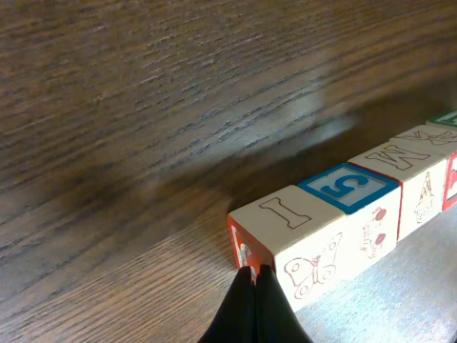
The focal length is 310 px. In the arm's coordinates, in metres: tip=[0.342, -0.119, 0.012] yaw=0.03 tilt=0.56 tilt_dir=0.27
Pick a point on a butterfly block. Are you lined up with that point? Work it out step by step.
Butterfly block: pixel (406, 163)
Spot straight below the gripper: (220, 243)
Gap right in the picture ~ 0.078 m
Gap up in the picture ~ 0.026 m
Picture right, in the arm's axes = (cos(yaw), sin(yaw)) = (cos(0.03), sin(0.03)) = (1.000, 0.030)
Picture up, in the arm's axes = (-sin(yaw), cos(yaw)) = (-0.030, 1.000)
Move = gap right * picture right + gap up * picture up = 0.078 * (1.000, 0.030) + 0.026 * (-0.030, 1.000) = (0.077, 0.028) m
New position = tip + move = (0.342, -0.119) + (0.077, 0.028) = (0.419, -0.091) m
Length of the move = sqrt(0.077**2 + 0.028**2) = 0.082 m
Lined up (within 0.02 m)? 0.082 >= 0.02, so no
